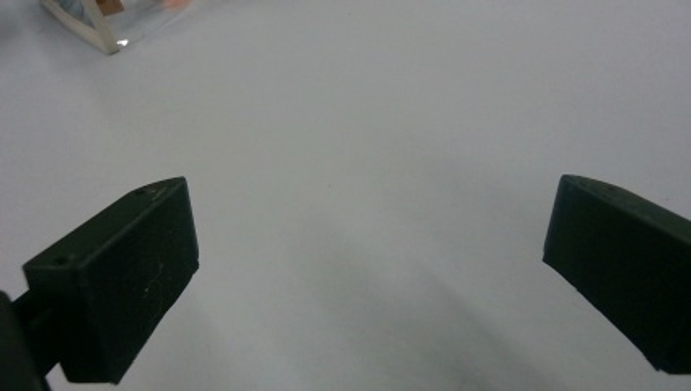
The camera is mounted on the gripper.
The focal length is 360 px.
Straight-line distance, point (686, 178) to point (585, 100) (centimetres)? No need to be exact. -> ~6 cm.
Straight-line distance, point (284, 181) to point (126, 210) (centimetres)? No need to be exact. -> ~11 cm.
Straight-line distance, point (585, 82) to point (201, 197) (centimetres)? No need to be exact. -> ~22 cm.
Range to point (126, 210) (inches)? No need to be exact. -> ~3 in.
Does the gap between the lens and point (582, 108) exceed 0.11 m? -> Yes.
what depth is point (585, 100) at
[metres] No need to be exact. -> ~0.19 m.
